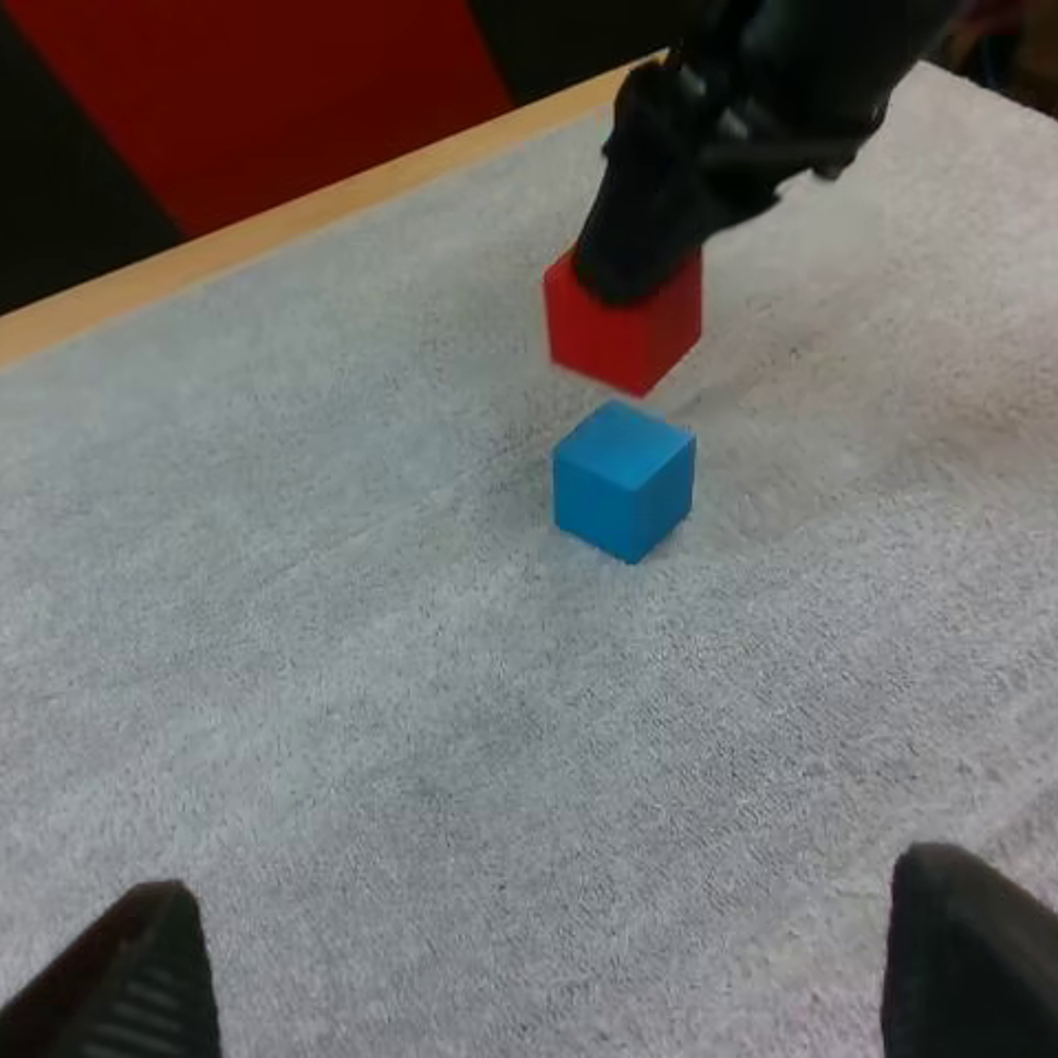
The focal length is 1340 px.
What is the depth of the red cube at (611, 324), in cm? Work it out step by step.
Actual size ≈ 5.3 cm
Opposite edges: (548, 326), (702, 323)
Apparent size = sqrt((702 - 548)^2 + (326 - 323)^2) = 154 px
Distance from the camera = focal length * actual size / apparent size = 1340 * 5.3 / 154 = 46.1 cm
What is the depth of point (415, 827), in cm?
42.3
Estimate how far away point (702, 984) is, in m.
0.380
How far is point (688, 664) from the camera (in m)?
0.461
